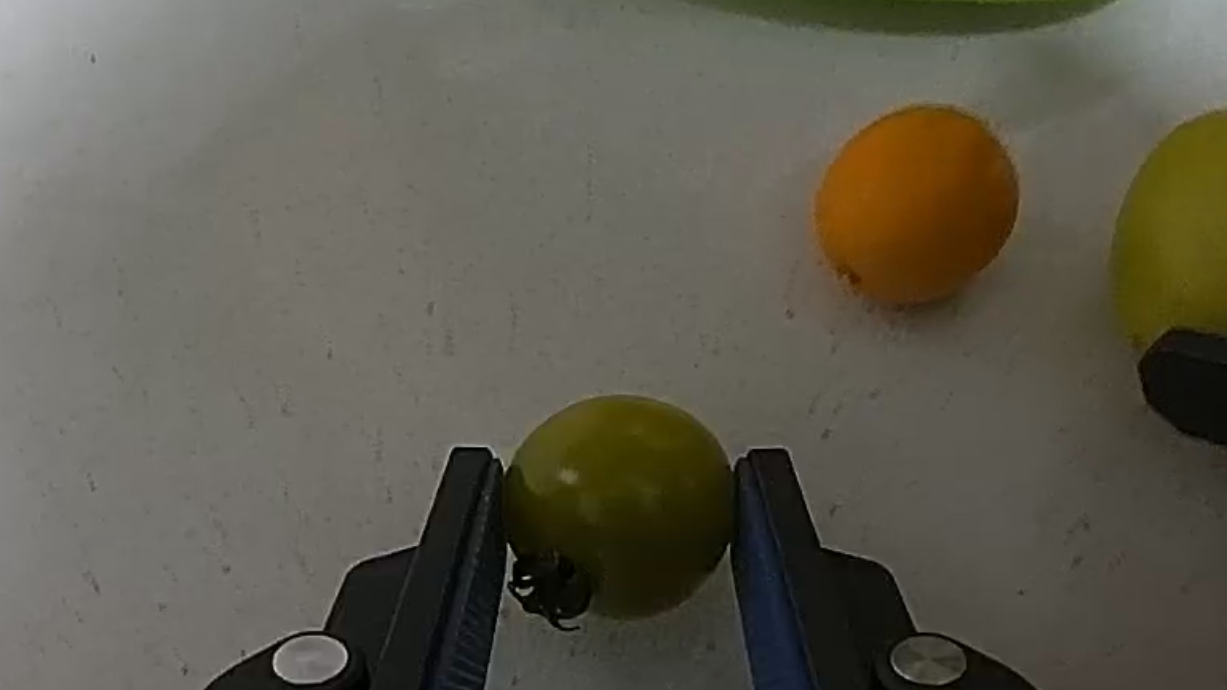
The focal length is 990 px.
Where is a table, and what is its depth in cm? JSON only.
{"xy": [23, 166], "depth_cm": 18.7}
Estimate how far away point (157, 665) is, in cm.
12.4
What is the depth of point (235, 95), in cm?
20.1
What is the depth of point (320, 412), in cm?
15.3
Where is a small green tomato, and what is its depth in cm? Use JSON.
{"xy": [617, 526], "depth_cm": 10.8}
